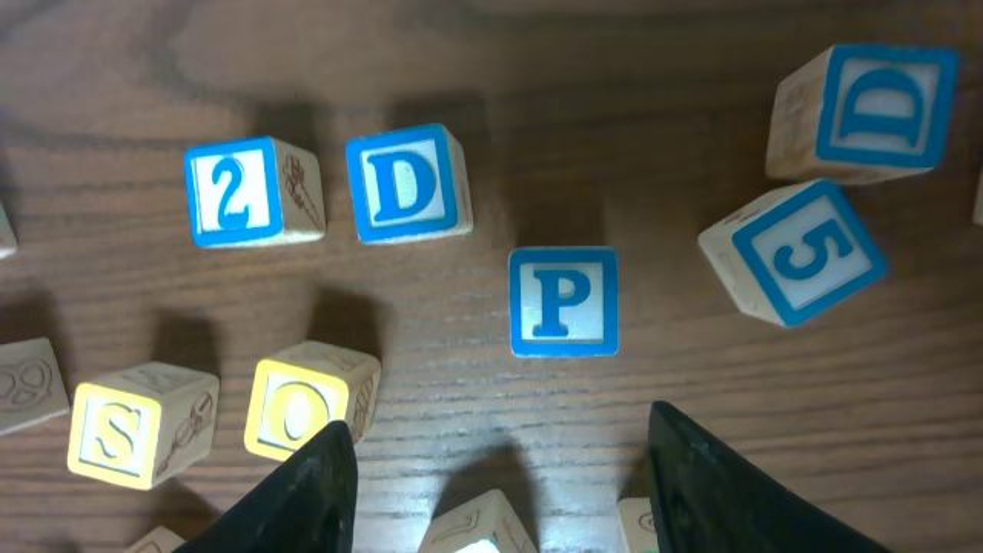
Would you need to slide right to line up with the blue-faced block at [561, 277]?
yes

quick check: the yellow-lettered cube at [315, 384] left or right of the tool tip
left

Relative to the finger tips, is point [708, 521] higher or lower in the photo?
lower

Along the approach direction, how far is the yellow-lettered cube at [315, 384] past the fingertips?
about 1.9in

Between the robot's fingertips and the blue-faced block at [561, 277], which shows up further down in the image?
the robot's fingertips

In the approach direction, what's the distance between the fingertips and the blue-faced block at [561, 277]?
about 2.1in

